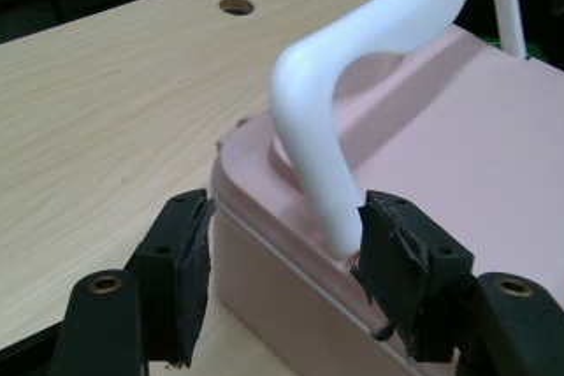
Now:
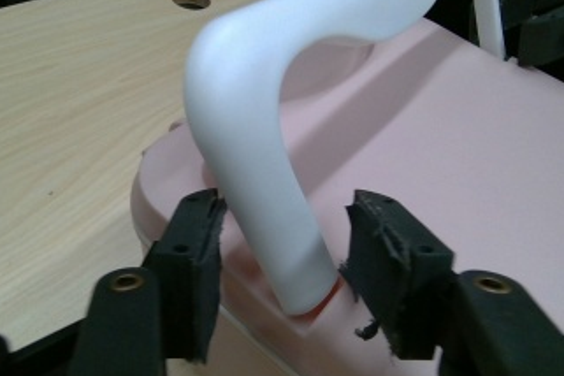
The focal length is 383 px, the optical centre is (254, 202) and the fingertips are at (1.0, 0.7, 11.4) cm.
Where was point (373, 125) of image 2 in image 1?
[402, 119]
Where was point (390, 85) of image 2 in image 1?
[417, 84]
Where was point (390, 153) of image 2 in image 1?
[415, 142]
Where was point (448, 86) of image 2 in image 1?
[468, 84]
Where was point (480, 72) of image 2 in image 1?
[500, 73]
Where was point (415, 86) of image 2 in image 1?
[439, 85]
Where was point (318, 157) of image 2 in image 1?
[357, 146]
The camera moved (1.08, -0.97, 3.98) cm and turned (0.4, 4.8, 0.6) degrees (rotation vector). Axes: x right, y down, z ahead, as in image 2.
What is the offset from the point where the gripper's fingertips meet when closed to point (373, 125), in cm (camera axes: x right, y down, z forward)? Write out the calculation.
Match in image 1: (402, 119)
Lens distortion: small
Corrected for the turn = (402, 119) rotated by (-0.4, -4.8, -0.6) degrees = (365, 123)
Shift in x = 365 − 373 = -8 px, too small to triangulate
Depth by eye ≈ 18.3 cm
Right of the camera = (x − centre x) × depth / focal length = (373 − 254) × 18.3 / 383 = 5.7 cm
Down from the camera = (y − centre y) × depth / focal length = (125 − 202) × 18.3 / 383 = -3.7 cm
Offset = (right, down, depth) − fingertips = (5.7, -3.7, 18.3) − (1.0, 0.7, 11.4) = (4.7, -4.4, 6.9) cm
Between the fingers? no
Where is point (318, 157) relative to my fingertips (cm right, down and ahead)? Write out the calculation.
Match in image 1: (357, 146)
Lens distortion: small
Corrected for the turn = (357, 146) rotated by (-0.4, -4.8, -0.6) degrees = (323, 149)
Shift in y = 149 − 157 = -8 px, too small to triangulate
Depth by eye ≈ 16.9 cm
Right of the camera = (x − centre x) × depth / focal length = (318 − 254) × 16.9 / 383 = 2.8 cm
Down from the camera = (y − centre y) × depth / focal length = (157 − 202) × 16.9 / 383 = -2.0 cm
Offset = (right, down, depth) − fingertips = (2.8, -2.0, 16.9) − (1.0, 0.7, 11.4) = (1.8, -2.7, 5.5) cm
Between the fingers? no
